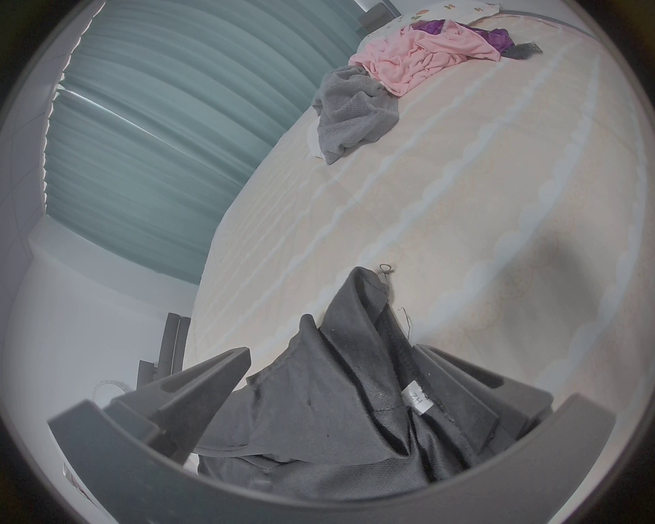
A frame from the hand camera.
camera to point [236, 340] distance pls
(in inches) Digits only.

11

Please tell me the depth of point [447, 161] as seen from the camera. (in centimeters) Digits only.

13

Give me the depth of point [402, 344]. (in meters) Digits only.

0.10

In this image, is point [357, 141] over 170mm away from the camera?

Yes.

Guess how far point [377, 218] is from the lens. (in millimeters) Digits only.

168

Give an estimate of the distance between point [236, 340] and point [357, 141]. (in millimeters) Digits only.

387

